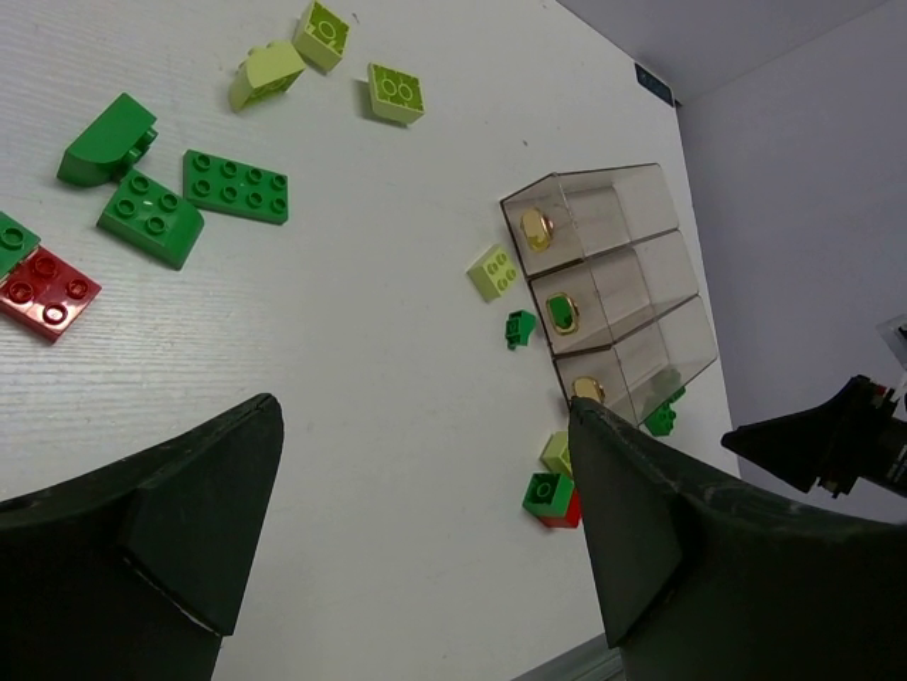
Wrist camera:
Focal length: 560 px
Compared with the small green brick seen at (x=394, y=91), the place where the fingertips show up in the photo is lower.
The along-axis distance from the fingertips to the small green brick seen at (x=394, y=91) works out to 0.34 meters.
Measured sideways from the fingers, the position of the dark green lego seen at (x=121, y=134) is 0.16 meters to the left.
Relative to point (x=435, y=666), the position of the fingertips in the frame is higher.
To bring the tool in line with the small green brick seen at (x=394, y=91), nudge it left.
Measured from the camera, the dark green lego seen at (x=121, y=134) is 0.28 meters away.
